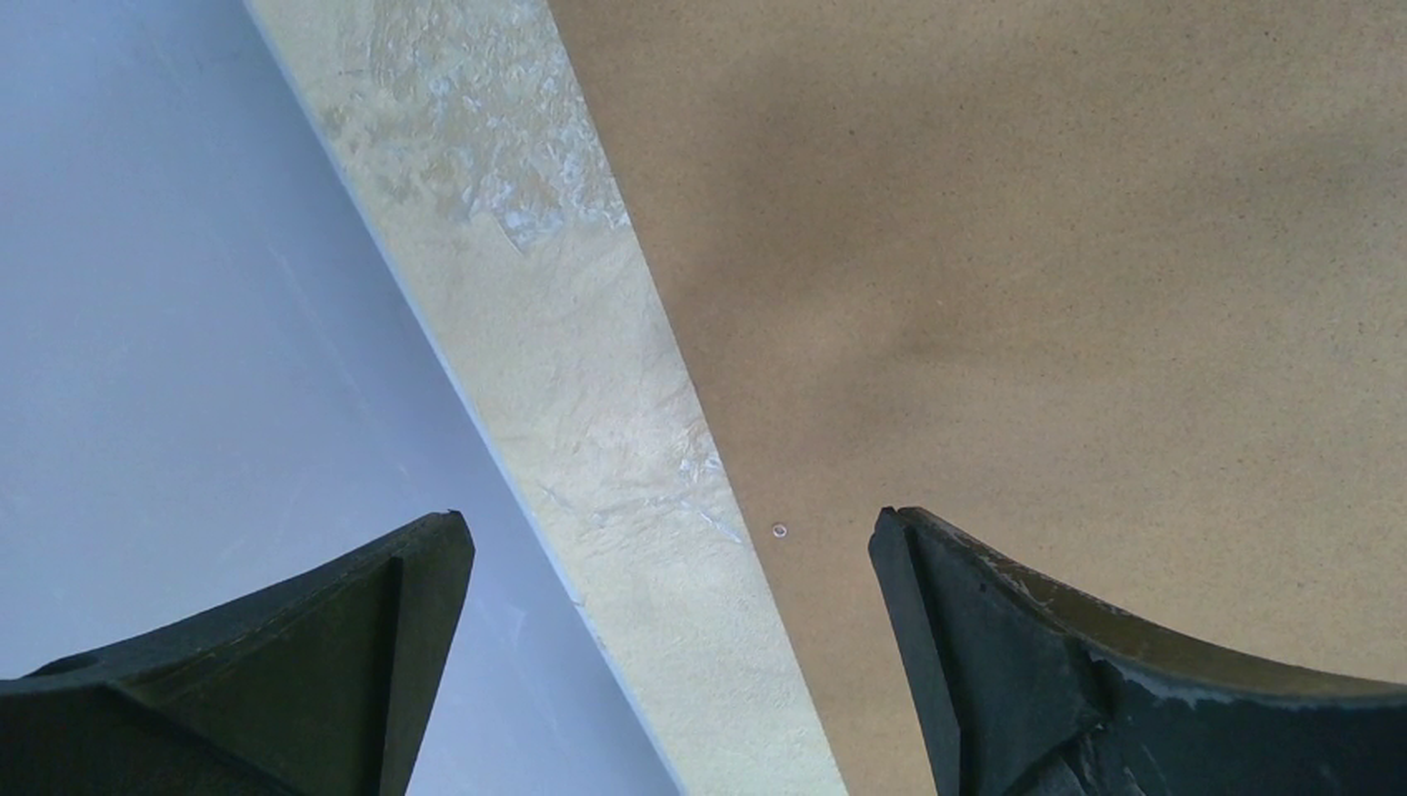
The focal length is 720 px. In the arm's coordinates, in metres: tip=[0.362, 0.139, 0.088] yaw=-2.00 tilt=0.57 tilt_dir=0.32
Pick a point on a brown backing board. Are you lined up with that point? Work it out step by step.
Brown backing board: pixel (1017, 219)
Where the gripper would land: (785, 399)
Error right in the picture ≈ 0.055 m
Error up in the picture ≈ 0.056 m
Picture right, in the arm's axes = (cos(yaw), sin(yaw)) = (cos(-2.00), sin(-2.00)) = (-0.416, -0.909)
Picture up, in the arm's axes = (-sin(yaw), cos(yaw)) = (0.909, -0.416)
Move = error right * picture right + error up * picture up = 0.055 * (-0.416, -0.909) + 0.056 * (0.909, -0.416) = (0.028, -0.073) m
New position = tip + move = (0.362, 0.139) + (0.028, -0.073) = (0.390, 0.066) m
Distance to move = sqrt(0.028^2 + (-0.073)^2) = 0.078 m
Lined up (within 0.02 m)? 0.078 >= 0.02, so no
